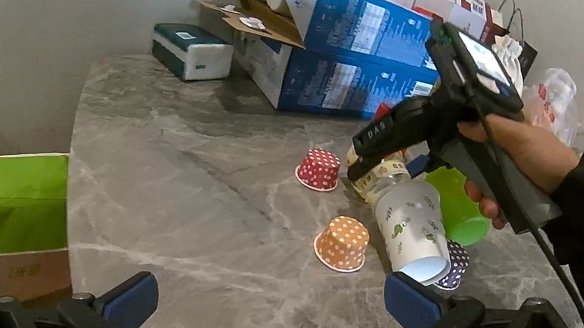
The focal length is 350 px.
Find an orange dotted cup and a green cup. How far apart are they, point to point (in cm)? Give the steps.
Orange dotted cup: pixel (342, 244), depth ≈ 28.8 cm
Green cup: pixel (464, 225), depth ≈ 33.4 cm
Offset in the image plane ≈ 14.8 cm
Depth offset = 33.4 - 28.8 = 4.6 cm
Distance = √(offset in the image plane² + depth offset²) = √(14.8² + 4.6²) = 15.5 cm
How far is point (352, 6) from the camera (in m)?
0.427
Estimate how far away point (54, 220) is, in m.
0.342
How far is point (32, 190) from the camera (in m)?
0.323
